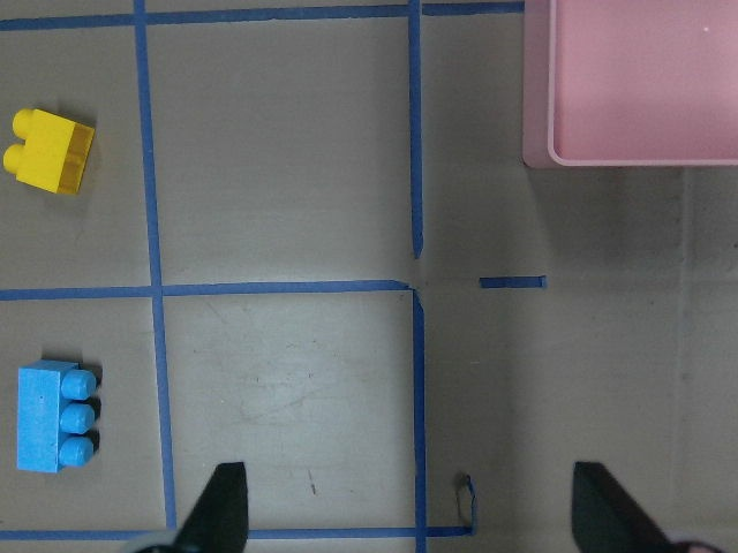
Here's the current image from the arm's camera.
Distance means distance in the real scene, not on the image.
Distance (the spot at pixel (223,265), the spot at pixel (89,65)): 0.21m
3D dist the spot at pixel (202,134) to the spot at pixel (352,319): 0.21m
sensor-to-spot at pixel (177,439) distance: 0.51m
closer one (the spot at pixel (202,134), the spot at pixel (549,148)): the spot at pixel (549,148)
